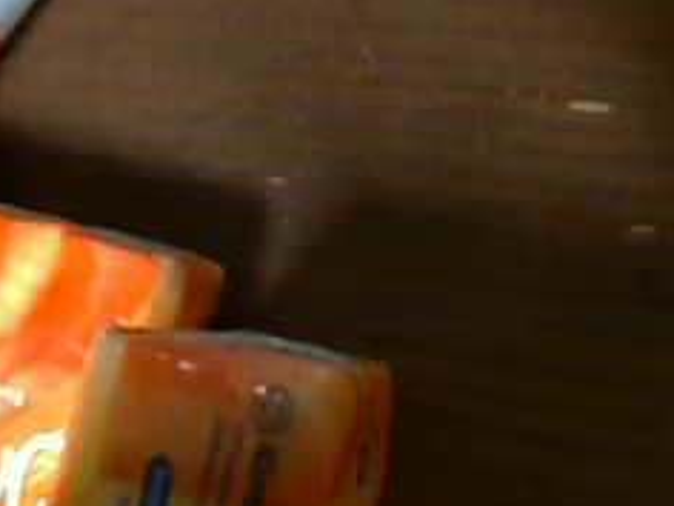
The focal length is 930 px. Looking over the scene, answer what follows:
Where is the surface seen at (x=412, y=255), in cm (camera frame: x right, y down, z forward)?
(1.0, 0.1, 13.2)

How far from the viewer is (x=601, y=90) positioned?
13.0 centimetres

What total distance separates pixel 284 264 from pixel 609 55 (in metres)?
0.053

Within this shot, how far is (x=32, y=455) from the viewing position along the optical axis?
11.1cm

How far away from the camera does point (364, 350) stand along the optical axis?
13.1 cm

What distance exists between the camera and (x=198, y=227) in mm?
139

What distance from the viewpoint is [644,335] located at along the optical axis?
125 millimetres

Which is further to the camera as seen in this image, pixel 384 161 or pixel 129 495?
pixel 384 161

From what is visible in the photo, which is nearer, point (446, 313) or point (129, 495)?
point (129, 495)

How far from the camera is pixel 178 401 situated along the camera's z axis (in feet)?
0.266

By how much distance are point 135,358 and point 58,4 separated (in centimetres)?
8.6

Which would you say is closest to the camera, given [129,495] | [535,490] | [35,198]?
[129,495]

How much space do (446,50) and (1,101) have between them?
2.80 inches

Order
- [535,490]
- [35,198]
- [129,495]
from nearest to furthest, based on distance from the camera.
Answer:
[129,495], [535,490], [35,198]

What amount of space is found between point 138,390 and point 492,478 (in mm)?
61

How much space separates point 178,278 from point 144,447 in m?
0.037

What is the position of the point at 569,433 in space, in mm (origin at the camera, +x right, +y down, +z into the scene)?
(31, 24, 125)

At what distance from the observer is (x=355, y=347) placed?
0.432 feet

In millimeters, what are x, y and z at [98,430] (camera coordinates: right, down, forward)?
(-22, 16, 83)

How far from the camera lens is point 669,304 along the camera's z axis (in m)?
0.125

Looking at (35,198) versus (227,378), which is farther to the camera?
(35,198)

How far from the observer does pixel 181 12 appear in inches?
5.66
